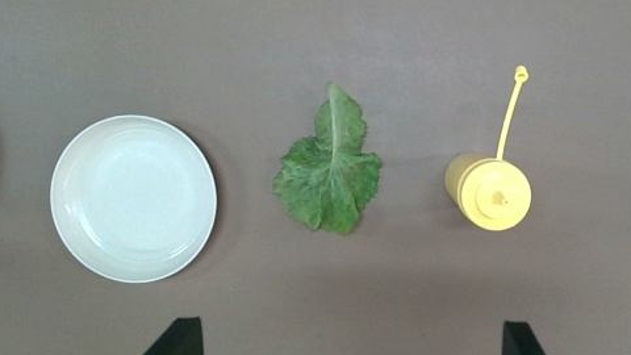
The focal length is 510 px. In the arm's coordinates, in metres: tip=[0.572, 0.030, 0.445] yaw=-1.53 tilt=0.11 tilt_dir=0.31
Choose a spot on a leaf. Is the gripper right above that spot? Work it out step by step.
Leaf: pixel (325, 183)
Where the gripper would land: (389, 194)
Offset right in the picture ≈ -0.074 m
Offset up in the picture ≈ 0.016 m
Picture right, in the arm's axes = (cos(yaw), sin(yaw)) = (cos(-1.53), sin(-1.53)) = (0.041, -0.999)
Picture up, in the arm's axes = (-sin(yaw), cos(yaw)) = (0.999, 0.041)
Move = offset right × picture right + offset up × picture up = -0.074 × (0.041, -0.999) + 0.016 × (0.999, 0.041) = (0.013, 0.075) m
New position = tip + move = (0.572, 0.030) + (0.013, 0.075) = (0.585, 0.105) m
Distance to move = √(0.013² + 0.075²) = 0.076 m
Lined up (within 0.02 m)? 0.076 ≥ 0.02, so no
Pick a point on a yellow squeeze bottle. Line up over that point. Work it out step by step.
Yellow squeeze bottle: pixel (490, 192)
Where the gripper would land: (389, 194)
Offset right in the picture ≈ 0.092 m
Offset up in the picture ≈ 0.018 m
Picture right, in the arm's axes = (cos(yaw), sin(yaw)) = (cos(-1.53), sin(-1.53)) = (0.041, -0.999)
Picture up, in the arm's axes = (-sin(yaw), cos(yaw)) = (0.999, 0.041)
Move = offset right × picture right + offset up × picture up = 0.092 × (0.041, -0.999) + 0.018 × (0.999, 0.041) = (0.022, -0.091) m
New position = tip + move = (0.572, 0.030) + (0.022, -0.091) = (0.594, -0.061) m
Distance to move = √(0.022² + (-0.091)²) = 0.094 m
Lined up before the move (within 0.02 m)? 0.094 ≥ 0.02, so no
